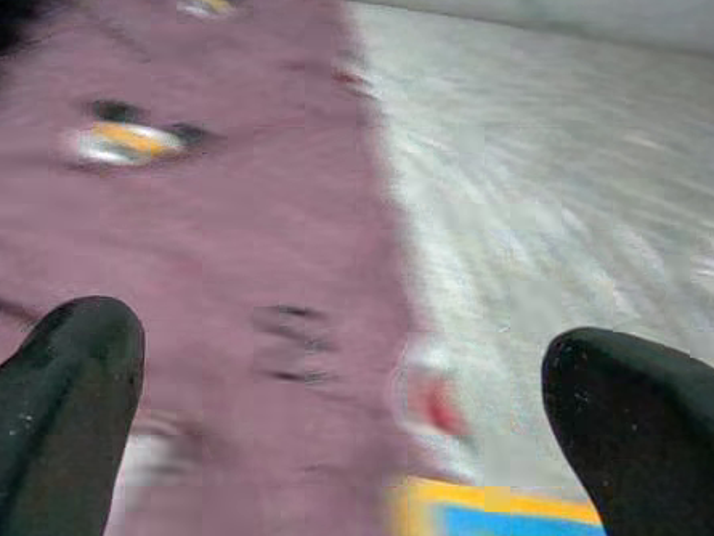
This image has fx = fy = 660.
1. Depth of pixel 456,490 from the viewer, in mm? A rough figure will do.
Approximately 366 mm.
2. I'm wondering how far pixel 456,490 is from pixel 55,186. Use mm. A rough figure will do.
420 mm or so.
3. What's the range from the camera to pixel 180,45, in mm? A rough figure will do.
The depth is 877 mm.
4. Tell me the distance from the camera to pixel 55,186. Use mm. A rough figure will do.
It's roughly 554 mm from the lens.
5. Does the camera see pixel 671,127 from a shorter distance than pixel 498,490? (Y/N)
N.
